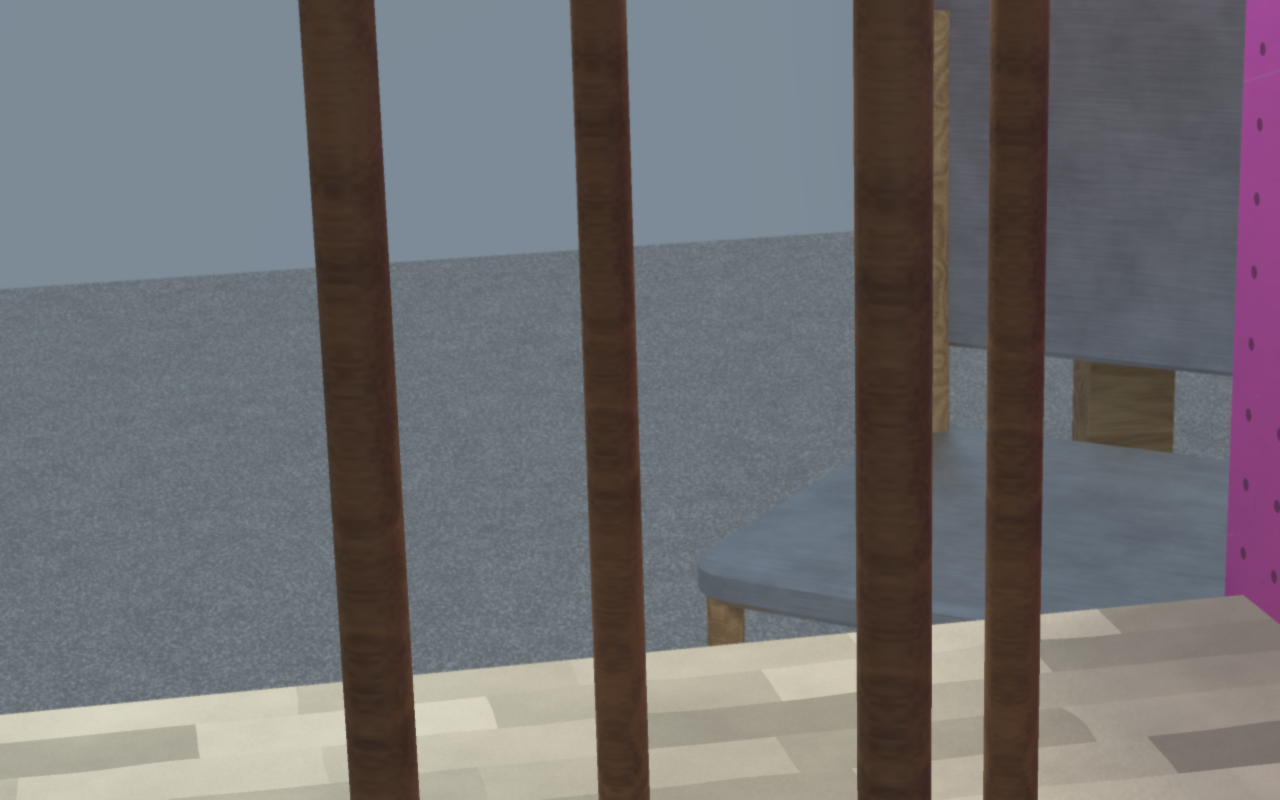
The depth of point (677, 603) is 3078 millimetres.
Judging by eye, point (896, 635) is 303 millimetres from the camera.
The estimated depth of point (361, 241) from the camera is 310 millimetres.
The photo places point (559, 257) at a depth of 5020 millimetres.
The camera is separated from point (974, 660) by 647 millimetres.
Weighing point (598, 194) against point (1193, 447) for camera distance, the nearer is point (598, 194).
